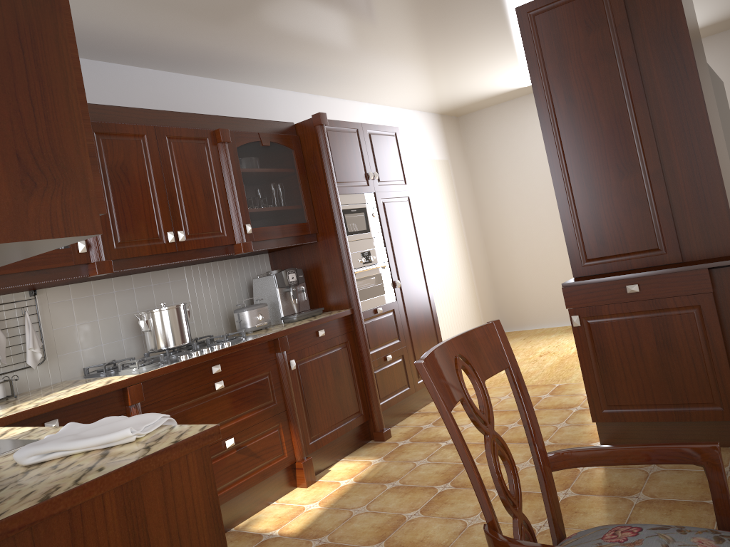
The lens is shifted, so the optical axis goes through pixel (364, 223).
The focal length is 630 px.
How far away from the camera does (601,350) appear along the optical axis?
9.59 ft

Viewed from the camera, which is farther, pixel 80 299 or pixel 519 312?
pixel 519 312

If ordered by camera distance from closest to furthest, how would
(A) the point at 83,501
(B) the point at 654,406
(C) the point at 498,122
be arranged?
1. (A) the point at 83,501
2. (B) the point at 654,406
3. (C) the point at 498,122

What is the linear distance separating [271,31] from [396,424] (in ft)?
8.35

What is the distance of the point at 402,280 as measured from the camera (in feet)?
14.5

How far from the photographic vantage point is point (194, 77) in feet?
13.1

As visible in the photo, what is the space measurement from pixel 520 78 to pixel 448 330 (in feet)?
8.05

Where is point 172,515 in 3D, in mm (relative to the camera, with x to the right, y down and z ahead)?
(-380, 579, 1247)

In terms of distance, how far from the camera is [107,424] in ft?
4.76

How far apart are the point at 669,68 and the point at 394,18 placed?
1559 mm

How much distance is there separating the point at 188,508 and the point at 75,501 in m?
0.25

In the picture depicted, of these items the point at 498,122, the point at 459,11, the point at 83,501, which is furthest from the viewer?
the point at 498,122

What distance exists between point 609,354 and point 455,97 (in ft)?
12.1

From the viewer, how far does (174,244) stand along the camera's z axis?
3.06 metres

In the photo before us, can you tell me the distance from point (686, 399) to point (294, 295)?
2.10 m

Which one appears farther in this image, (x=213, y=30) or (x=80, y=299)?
(x=213, y=30)

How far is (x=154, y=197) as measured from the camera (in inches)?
119

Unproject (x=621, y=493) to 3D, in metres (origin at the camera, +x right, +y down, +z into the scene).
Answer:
(1.01, 1.06, 2.47)

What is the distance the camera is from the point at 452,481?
2.94 meters

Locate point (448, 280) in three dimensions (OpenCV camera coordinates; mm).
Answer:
(814, 567, 6175)

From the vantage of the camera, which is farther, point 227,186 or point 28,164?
point 227,186

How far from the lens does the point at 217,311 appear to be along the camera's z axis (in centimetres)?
378

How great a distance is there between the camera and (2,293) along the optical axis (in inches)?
104
